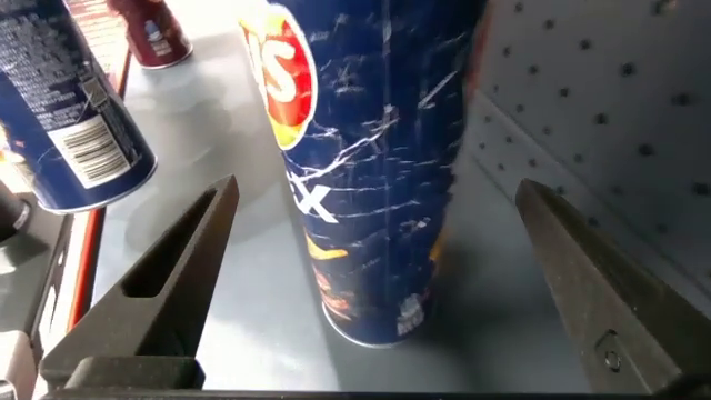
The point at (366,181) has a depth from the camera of 10.4 cm.
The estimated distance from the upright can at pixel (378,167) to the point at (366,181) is 0.6 cm.
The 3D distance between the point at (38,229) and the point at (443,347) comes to 48.4 cm.
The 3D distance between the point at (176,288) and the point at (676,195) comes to 18.8 cm.
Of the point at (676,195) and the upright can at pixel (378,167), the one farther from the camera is the point at (676,195).
